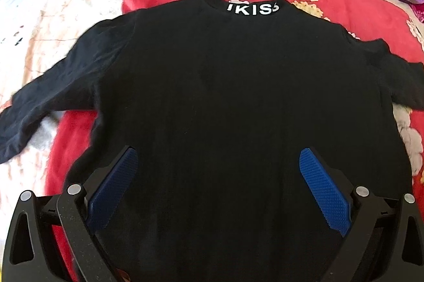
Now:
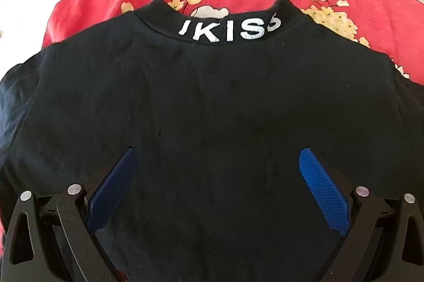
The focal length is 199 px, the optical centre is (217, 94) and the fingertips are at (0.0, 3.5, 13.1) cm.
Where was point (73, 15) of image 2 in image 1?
out of view
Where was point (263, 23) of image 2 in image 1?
[270, 6]
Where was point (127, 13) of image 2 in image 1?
out of view
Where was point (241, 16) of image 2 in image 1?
[259, 3]
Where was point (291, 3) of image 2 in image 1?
out of view
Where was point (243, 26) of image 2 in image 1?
[261, 7]
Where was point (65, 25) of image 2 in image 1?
[143, 0]
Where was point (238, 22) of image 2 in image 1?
[258, 5]
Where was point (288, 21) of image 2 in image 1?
[283, 6]
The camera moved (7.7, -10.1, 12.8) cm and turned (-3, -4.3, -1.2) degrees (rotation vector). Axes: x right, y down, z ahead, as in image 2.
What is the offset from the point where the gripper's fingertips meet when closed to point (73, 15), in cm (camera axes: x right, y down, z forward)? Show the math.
In image 1: out of view, so can't triangulate
Depth ≈ 18.1 cm
Right of the camera ≈ -17.6 cm
Down from the camera ≈ -9.6 cm
From the fingertips = (right, down, depth) - fingertips = (-17.6, -9.6, 18.1) - (0.0, 3.5, 13.1) = (-17.6, -13.1, 5.0) cm
If I closed now, would that point be between the fingertips? no
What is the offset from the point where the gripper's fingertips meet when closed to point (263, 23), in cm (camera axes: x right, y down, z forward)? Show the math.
In image 1: (270, 6)
Lens distortion: too large to triangulate
Depth ≈ 15.9 cm
Right of the camera ≈ 3.9 cm
Down from the camera ≈ -6.0 cm
From the fingertips = (right, down, depth) - fingertips = (3.9, -6.0, 15.9) - (0.0, 3.5, 13.1) = (3.9, -9.5, 2.8) cm
If I closed now, would that point be between the fingertips? no
